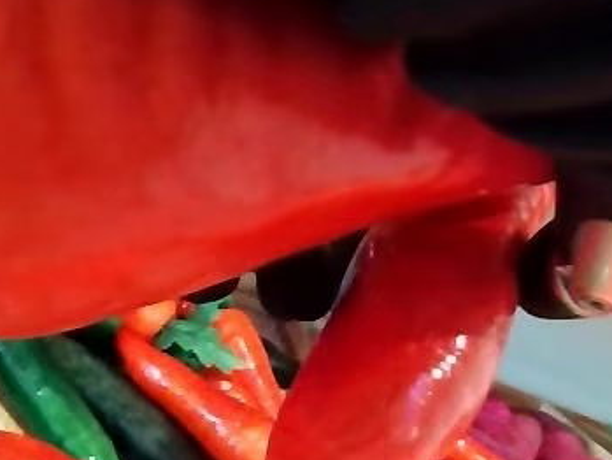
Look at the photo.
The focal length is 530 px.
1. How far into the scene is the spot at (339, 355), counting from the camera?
93 mm
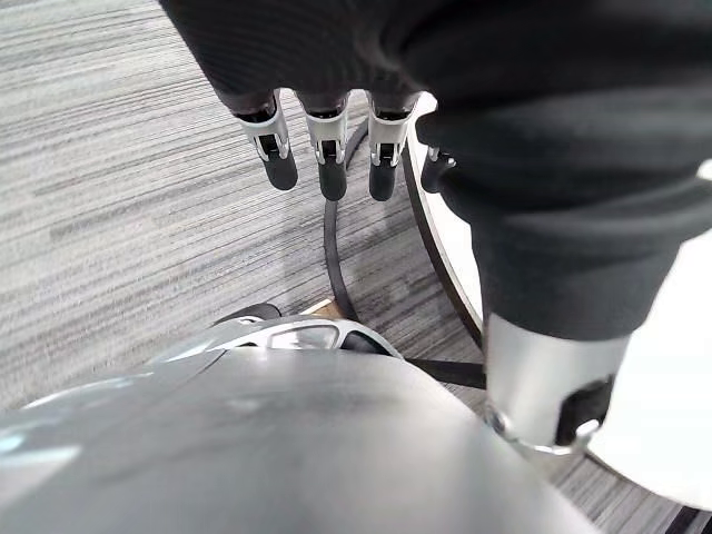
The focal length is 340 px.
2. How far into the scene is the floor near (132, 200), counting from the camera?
561 mm
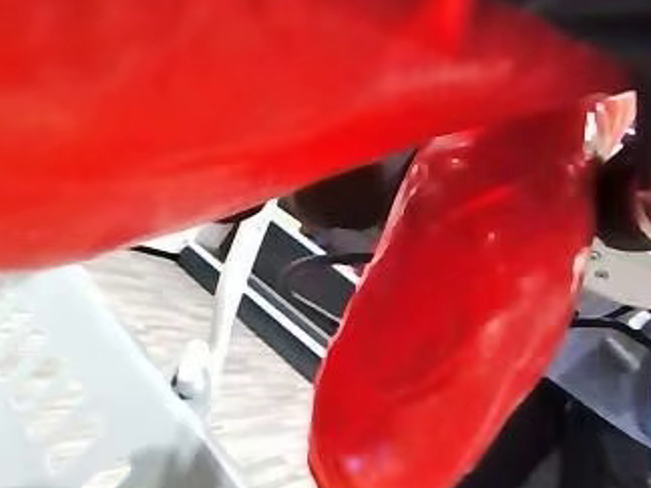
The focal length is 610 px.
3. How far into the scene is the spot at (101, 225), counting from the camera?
57 mm
